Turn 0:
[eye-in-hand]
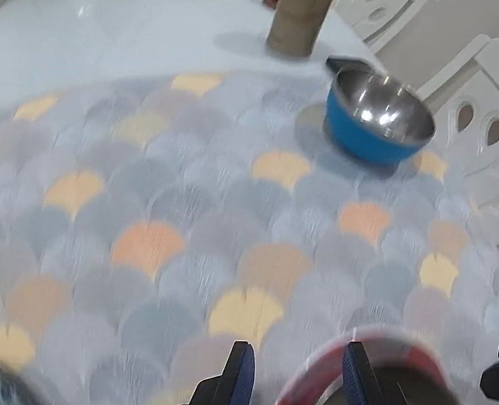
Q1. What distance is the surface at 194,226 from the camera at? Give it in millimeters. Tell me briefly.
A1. Depth: 262 mm.

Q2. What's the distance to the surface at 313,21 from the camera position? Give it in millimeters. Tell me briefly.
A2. Approximately 399 mm.

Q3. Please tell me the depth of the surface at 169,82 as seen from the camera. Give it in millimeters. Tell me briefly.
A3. 359 mm.

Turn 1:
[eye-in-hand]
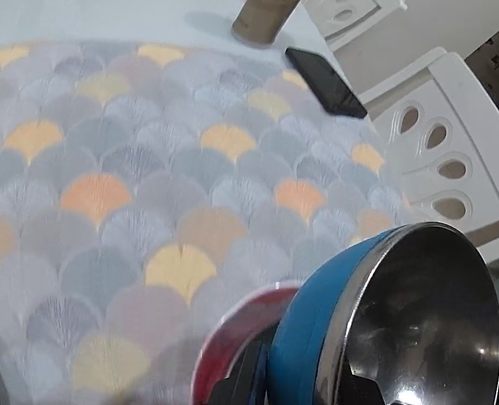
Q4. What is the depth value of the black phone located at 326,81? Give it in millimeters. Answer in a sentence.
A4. I'd estimate 465 mm.

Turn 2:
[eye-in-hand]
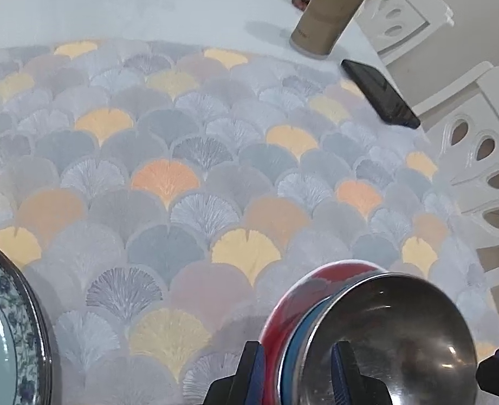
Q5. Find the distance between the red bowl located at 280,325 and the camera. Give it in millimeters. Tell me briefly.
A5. 156 mm from the camera.

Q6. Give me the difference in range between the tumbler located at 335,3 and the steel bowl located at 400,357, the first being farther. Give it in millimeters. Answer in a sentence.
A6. That's about 262 mm.

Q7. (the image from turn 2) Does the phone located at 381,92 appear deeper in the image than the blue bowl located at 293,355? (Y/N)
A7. Y

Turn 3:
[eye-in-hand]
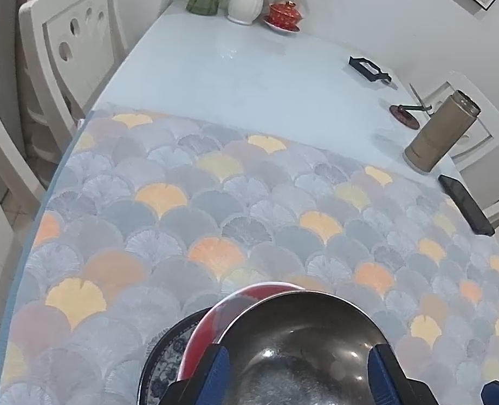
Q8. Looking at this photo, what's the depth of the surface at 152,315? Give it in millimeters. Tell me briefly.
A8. About 260 mm.

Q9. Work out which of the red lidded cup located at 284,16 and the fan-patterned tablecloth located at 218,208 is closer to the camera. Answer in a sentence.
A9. The fan-patterned tablecloth is in front.

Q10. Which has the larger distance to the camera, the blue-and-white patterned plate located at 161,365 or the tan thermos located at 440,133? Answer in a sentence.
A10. That's the tan thermos.

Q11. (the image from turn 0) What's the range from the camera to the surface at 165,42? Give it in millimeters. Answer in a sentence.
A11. Its depth is about 435 mm.

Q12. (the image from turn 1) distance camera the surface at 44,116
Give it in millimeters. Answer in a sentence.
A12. I'd estimate 263 mm.

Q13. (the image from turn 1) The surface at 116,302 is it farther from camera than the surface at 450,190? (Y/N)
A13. N

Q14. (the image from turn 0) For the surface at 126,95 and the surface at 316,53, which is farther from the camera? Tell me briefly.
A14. The surface at 316,53.

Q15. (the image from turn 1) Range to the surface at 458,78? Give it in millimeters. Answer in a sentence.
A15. It's about 442 mm away.

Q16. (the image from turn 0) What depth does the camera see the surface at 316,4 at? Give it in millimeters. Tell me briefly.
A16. Maybe 376 mm.

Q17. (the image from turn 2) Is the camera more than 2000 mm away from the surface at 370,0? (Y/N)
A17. N

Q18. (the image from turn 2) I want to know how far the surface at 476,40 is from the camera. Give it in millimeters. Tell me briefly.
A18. 1058 mm from the camera.

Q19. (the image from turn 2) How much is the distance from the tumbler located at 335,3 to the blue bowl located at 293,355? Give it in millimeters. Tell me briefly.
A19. roughly 463 mm

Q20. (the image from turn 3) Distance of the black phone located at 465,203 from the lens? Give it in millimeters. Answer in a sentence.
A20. It's roughly 567 mm from the lens.

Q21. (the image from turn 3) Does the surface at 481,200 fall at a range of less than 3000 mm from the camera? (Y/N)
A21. Y

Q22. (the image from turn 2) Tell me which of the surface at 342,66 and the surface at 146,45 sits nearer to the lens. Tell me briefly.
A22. Closer: the surface at 146,45

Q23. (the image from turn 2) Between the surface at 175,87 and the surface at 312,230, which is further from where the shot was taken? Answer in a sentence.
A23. The more distant is the surface at 175,87.

